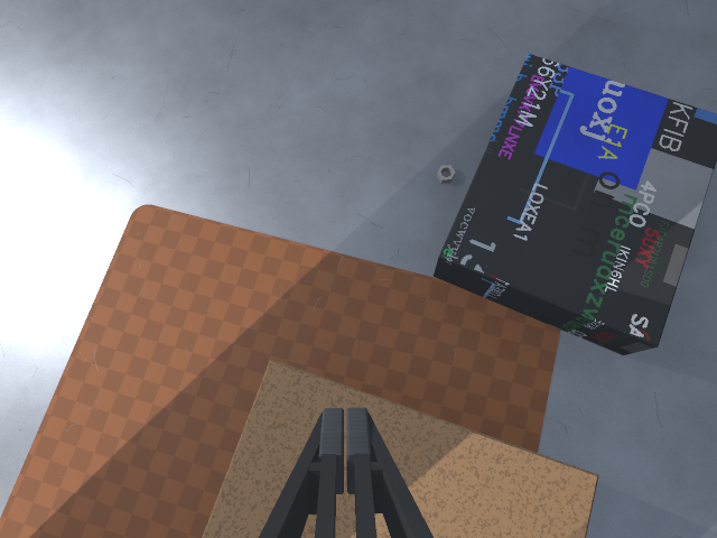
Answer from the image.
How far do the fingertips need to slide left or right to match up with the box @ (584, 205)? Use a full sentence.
The left/right gap between the gripper fingers and the box @ (584, 205) measures 4.8in to the right.

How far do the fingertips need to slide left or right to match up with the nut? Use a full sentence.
The left/right gap between the gripper fingers and the nut measures 2.5in to the right.

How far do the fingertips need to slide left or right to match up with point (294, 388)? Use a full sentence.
The left/right gap between the gripper fingers and point (294, 388) measures 0.8in to the left.

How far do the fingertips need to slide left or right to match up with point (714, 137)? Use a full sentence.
The left/right gap between the gripper fingers and point (714, 137) measures 7.5in to the right.

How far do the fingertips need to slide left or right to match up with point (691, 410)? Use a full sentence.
The left/right gap between the gripper fingers and point (691, 410) measures 7.1in to the right.

